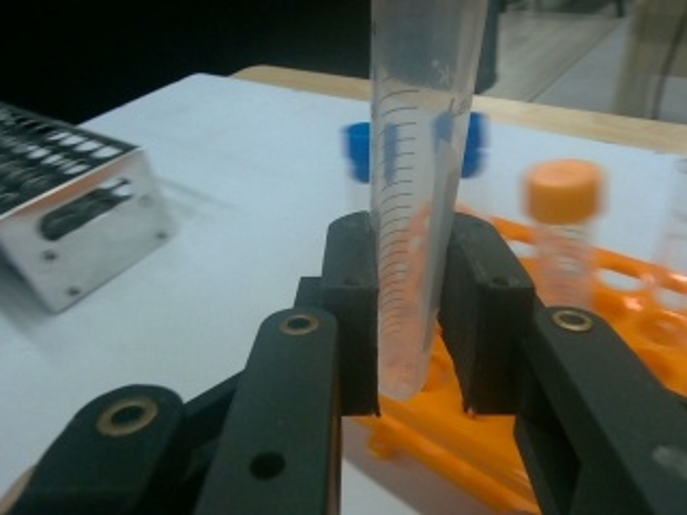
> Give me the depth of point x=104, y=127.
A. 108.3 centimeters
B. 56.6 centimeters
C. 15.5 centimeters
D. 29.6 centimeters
B
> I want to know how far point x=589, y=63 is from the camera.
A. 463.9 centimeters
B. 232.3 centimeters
B
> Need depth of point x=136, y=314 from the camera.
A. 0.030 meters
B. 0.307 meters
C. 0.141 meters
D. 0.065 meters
B
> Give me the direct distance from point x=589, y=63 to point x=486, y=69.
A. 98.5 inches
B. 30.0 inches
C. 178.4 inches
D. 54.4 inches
B
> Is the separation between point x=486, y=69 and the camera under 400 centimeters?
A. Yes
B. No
A
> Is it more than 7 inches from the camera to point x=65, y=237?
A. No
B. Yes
B
